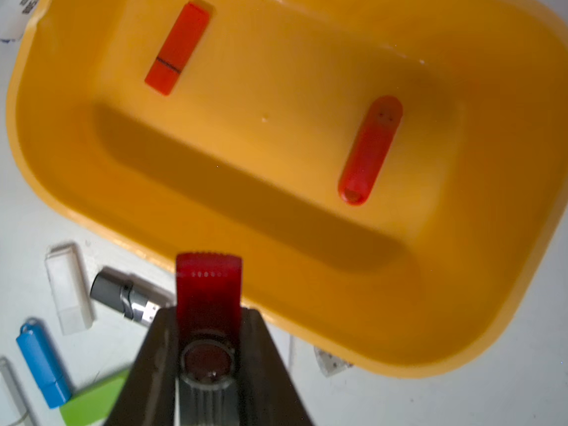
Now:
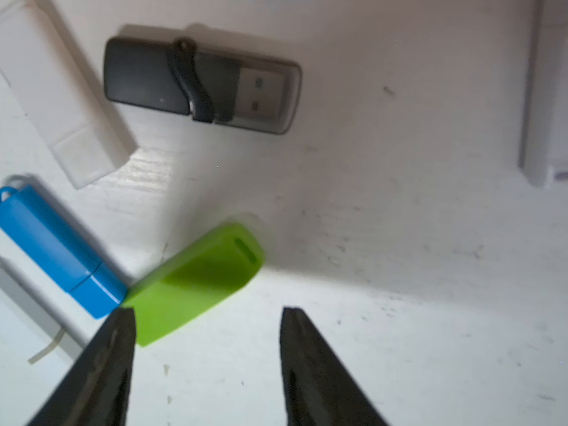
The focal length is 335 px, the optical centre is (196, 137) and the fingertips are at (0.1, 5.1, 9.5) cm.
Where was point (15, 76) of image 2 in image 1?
[52, 277]
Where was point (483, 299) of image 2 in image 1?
out of view
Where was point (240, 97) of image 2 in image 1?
[145, 313]
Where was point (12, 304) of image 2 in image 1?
[7, 389]
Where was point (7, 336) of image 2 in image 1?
out of view
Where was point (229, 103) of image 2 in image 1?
[140, 314]
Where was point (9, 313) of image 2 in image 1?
[3, 395]
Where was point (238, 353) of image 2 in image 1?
out of view
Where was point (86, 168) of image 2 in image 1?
[71, 326]
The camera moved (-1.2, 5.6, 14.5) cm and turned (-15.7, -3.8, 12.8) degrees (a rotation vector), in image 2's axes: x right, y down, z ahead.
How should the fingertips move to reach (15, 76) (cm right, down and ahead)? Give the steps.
Same point in image 1: (52, 277)
Lens distortion: small, but non-square pixels can throw off triangulation
Estimated depth ~ 9.5 cm
Right of the camera = (x - centre x) * depth / focal length = (15 - 196) * 9.5 / 335 = -5.1 cm
Down from the camera = (y - centre y) * depth / focal length = (76 - 137) * 9.5 / 335 = -1.7 cm
From the fingertips = (right, down, depth) - fingertips = (-5.1, -1.7, 9.5) - (0.1, 5.1, 9.5) = (-5.2, -6.8, 0.0) cm
Would the fingertips close on that exact spot? no
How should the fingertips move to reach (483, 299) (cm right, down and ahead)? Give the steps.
Same point in image 1: out of view, so can't triangulate
Estimated depth ~ 10.8 cm
Right of the camera ~ 9.3 cm
Down from the camera ~ 4.9 cm
From the fingertips = (right, down, depth) - fingertips = (9.3, 4.9, 10.8) - (0.1, 5.1, 9.5) = (9.2, -0.2, 1.3) cm
Would the fingertips close on that exact spot? no
